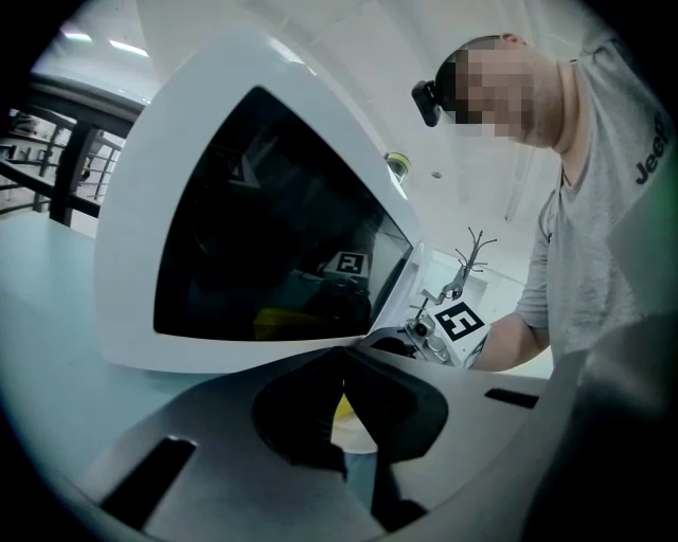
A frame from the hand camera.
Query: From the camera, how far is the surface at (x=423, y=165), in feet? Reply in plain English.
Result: Looking through the camera, the surface at (x=423, y=165) is about 9.5 feet away.
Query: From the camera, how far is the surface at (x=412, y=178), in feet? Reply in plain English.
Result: Looking through the camera, the surface at (x=412, y=178) is about 11.4 feet away.
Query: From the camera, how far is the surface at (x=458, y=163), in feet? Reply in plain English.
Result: Looking through the camera, the surface at (x=458, y=163) is about 7.5 feet away.
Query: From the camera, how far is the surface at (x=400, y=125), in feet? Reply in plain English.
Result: Looking through the camera, the surface at (x=400, y=125) is about 7.1 feet away.
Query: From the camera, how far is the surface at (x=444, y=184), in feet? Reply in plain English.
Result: Looking through the camera, the surface at (x=444, y=184) is about 10.0 feet away.
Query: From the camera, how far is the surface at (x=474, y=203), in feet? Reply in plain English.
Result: Looking through the camera, the surface at (x=474, y=203) is about 9.8 feet away.
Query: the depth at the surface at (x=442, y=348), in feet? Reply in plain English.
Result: The surface at (x=442, y=348) appears at a camera distance of 0.6 feet.
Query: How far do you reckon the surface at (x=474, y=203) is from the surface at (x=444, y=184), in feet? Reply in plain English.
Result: The direct distance between the surface at (x=474, y=203) and the surface at (x=444, y=184) works out to 2.9 feet.
